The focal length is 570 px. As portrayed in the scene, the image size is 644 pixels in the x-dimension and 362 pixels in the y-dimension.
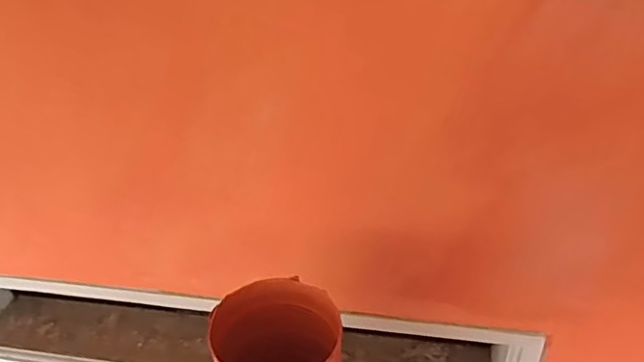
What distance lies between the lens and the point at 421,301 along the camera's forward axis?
48.9 cm

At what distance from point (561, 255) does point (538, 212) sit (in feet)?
0.14

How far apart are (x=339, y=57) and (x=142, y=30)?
13.8 centimetres

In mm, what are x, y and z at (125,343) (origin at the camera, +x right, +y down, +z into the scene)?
(-232, 192, 654)

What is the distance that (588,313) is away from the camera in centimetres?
47.5

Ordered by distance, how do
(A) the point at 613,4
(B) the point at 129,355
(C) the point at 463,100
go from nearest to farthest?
(A) the point at 613,4 → (C) the point at 463,100 → (B) the point at 129,355

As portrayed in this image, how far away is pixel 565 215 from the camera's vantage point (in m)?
0.42

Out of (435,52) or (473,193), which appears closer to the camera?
(435,52)

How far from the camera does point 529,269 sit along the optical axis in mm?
450

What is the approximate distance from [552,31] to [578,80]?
0.124 feet

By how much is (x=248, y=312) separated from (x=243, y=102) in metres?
0.15

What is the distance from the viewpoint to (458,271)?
17.93 inches

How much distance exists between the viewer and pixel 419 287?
47.6 centimetres

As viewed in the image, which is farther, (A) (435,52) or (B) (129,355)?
(B) (129,355)

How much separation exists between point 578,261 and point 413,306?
0.14 meters

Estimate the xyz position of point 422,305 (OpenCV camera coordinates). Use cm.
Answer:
(8.7, 10.8, 49.1)

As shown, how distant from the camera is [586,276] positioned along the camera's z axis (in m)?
0.45

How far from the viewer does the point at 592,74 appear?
373mm

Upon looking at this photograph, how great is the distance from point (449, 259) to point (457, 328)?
0.292 feet

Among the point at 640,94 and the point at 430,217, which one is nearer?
the point at 640,94

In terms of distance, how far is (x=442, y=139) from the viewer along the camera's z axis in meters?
0.41

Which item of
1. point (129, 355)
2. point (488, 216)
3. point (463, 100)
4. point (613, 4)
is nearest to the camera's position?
point (613, 4)

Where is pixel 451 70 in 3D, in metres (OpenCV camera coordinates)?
(0.083, -0.070, 0.384)
